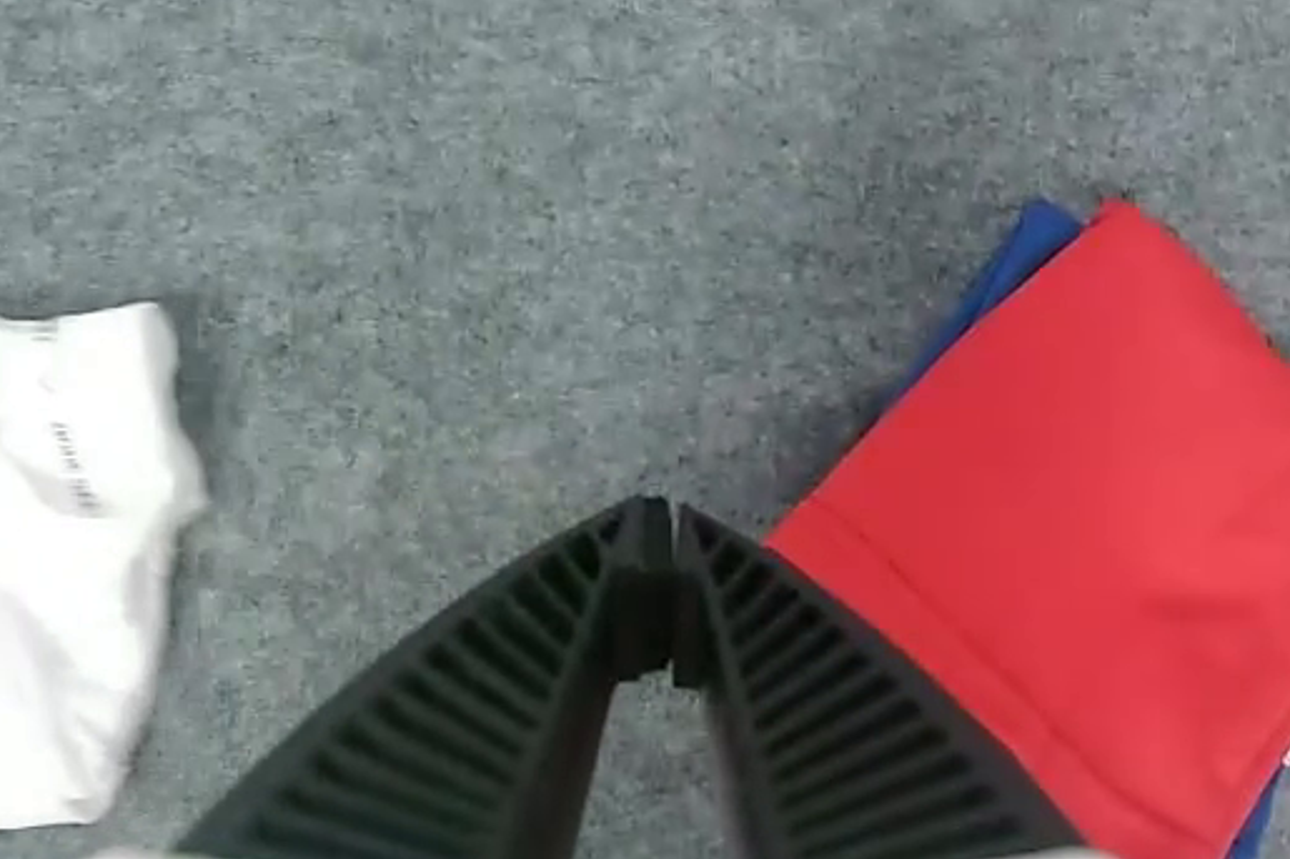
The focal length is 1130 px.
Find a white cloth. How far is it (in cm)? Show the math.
Pixel: (58, 474)
Endpoints: (61, 319), (61, 822)
Apparent span = 822 - 319 = 503 px
Actual span ~ 12.9 cm
Distance from the camera = focal length * actual span / apparent span = 1130 * 12.9 / 503 = 29.0 cm
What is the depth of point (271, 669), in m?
0.306
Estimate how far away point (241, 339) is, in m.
0.321
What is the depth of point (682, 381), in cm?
34.2
